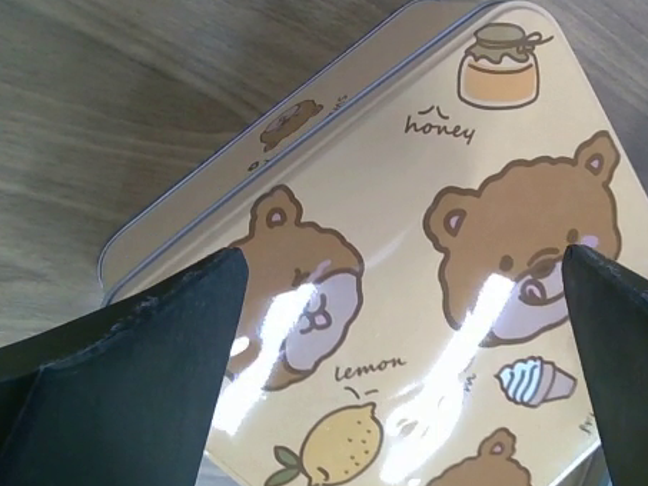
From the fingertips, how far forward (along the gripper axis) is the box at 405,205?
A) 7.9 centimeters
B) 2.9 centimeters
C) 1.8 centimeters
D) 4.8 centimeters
B
